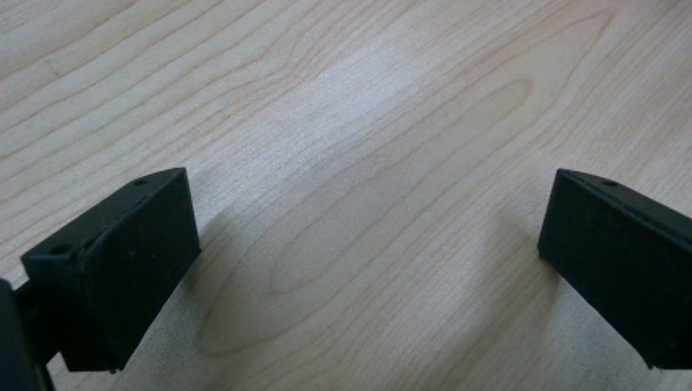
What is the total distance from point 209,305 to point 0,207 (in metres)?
0.067

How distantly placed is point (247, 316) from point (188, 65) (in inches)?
3.30

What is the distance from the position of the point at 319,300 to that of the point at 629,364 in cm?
7.7

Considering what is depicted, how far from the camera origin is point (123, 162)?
10.4cm

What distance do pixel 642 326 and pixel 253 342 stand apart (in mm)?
79

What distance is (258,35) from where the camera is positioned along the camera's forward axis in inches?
4.83

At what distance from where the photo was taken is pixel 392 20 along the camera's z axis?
126 millimetres

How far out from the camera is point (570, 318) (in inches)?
3.52

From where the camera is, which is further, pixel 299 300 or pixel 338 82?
pixel 338 82

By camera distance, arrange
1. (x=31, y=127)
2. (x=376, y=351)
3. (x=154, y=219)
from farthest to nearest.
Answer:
1. (x=31, y=127)
2. (x=376, y=351)
3. (x=154, y=219)

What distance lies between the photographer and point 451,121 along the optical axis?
4.36 inches

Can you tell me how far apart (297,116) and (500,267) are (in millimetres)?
73

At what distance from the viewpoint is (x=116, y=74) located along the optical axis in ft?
0.380

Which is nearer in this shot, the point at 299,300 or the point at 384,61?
the point at 299,300

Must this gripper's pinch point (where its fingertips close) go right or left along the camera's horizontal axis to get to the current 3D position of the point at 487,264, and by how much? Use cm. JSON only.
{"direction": "right", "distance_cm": 3.3}

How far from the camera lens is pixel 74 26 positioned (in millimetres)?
123

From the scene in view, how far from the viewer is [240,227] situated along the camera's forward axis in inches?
3.83

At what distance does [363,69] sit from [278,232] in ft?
0.200

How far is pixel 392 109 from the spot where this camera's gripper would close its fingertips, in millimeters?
25

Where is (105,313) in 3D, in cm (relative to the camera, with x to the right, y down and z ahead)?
(-3.6, 1.8, 5.2)

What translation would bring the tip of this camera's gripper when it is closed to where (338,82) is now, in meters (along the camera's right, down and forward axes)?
(-0.007, -0.032, 0.008)

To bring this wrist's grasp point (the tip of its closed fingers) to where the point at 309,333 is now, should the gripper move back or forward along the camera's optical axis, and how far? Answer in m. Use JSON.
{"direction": "back", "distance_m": 0.020}

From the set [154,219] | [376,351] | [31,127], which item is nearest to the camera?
[154,219]

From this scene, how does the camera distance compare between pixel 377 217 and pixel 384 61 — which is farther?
pixel 384 61

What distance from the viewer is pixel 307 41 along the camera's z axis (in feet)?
0.399

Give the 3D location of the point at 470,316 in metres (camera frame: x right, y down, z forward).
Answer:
(0.032, 0.031, 0.089)

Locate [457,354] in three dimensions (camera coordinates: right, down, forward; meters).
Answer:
(0.027, 0.039, 0.086)
